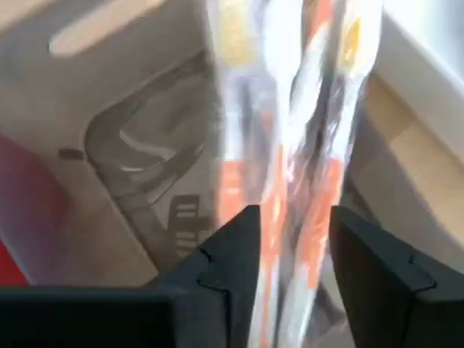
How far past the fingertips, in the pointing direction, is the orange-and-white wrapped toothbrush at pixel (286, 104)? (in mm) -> 24 mm.
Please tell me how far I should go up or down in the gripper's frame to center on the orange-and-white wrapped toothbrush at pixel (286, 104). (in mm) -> Go 32 mm up.
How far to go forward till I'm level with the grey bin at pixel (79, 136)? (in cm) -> Still 8.8 cm.
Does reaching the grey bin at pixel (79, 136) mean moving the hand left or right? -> Left.
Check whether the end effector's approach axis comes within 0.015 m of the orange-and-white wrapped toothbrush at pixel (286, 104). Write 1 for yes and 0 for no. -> 0
